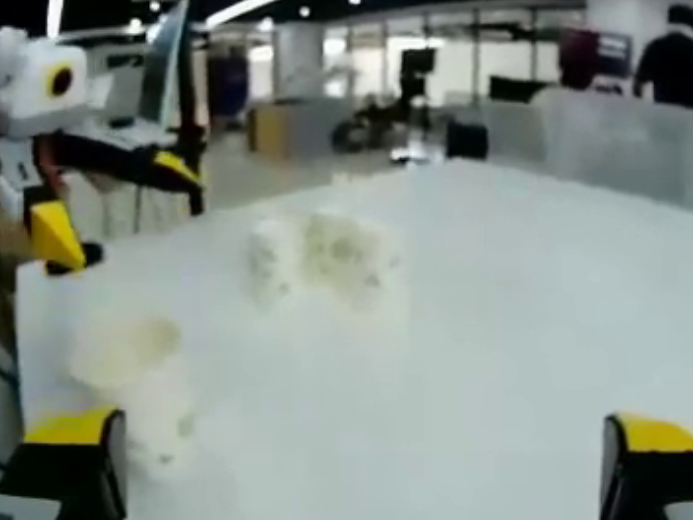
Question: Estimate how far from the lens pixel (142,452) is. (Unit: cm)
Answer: 21.7

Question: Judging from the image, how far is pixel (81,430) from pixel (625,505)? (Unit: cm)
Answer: 12.8

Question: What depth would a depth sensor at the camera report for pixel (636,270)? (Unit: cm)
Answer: 48.9

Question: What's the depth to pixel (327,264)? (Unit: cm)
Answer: 43.5

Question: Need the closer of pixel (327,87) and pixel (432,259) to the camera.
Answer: pixel (432,259)

